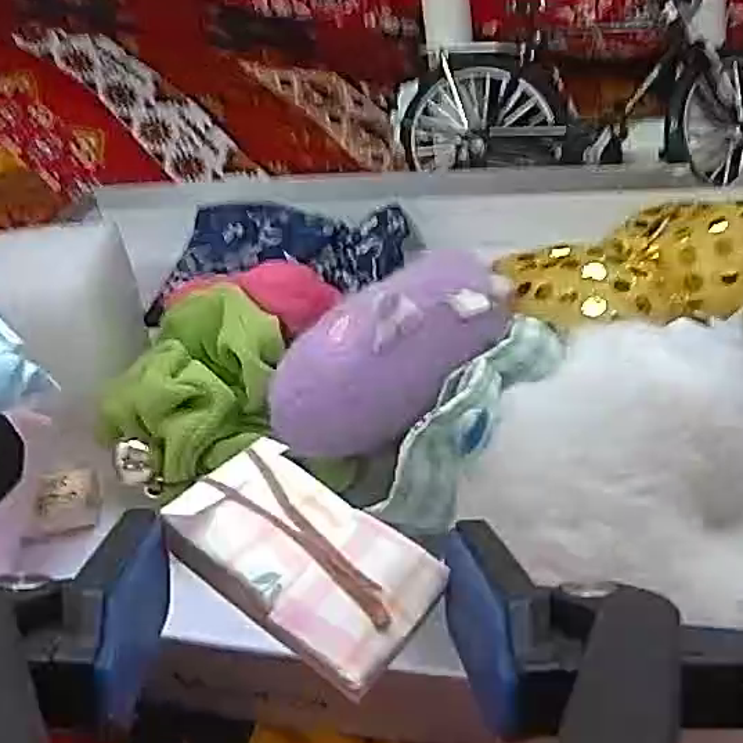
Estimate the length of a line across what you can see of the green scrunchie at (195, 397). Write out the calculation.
True size ≈ 5.1 cm
Edge pixels: (148, 445), (270, 314)
Size in pixels = √((270 - 148)² + (445 - 314)²) = 179 px
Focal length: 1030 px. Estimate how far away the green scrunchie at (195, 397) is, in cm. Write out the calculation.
Depth = focal length × true size / size in pixels = 1030 × 5.1 / 179 = 29.3 cm
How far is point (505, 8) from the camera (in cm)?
42.6
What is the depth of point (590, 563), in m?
0.190
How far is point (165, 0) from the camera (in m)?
0.447
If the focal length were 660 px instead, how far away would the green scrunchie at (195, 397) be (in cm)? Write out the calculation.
Depth = focal length × true size / size in pixels = 660 × 5.1 / 179 = 18.8 cm
